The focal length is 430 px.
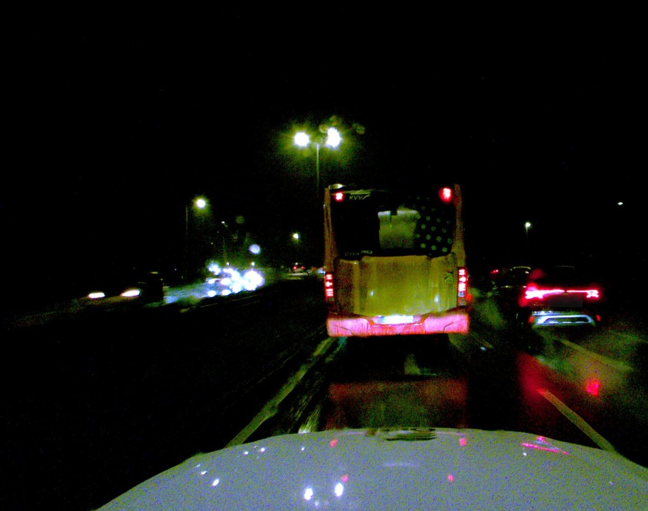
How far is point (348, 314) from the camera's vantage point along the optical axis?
7.26m

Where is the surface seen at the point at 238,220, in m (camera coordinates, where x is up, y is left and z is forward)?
(5.02, 12.32, 65.82)

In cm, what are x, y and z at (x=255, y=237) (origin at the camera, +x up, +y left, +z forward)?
(225, 870, 5774)

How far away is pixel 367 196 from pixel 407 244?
3.47 ft

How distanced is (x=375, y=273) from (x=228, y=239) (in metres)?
52.4

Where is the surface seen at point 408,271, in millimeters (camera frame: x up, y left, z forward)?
(-260, -1420, 7137)

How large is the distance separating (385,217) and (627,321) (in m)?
3.97

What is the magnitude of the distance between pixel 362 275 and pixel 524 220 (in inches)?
224

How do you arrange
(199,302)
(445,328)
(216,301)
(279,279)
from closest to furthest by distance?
(445,328) < (199,302) < (216,301) < (279,279)

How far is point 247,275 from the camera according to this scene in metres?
52.4

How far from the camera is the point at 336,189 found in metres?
7.37

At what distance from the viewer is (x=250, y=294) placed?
41.7 ft

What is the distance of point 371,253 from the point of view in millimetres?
7261

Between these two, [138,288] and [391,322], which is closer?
[391,322]

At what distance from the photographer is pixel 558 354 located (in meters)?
6.57

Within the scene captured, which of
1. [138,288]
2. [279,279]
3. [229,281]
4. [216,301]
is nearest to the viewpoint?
[216,301]

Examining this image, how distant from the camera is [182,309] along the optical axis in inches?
325

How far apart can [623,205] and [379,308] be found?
94.5 feet

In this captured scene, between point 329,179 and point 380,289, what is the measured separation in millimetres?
2037

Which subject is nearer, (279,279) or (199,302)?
(199,302)

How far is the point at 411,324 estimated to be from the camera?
7.10m

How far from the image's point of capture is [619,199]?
27.8 m
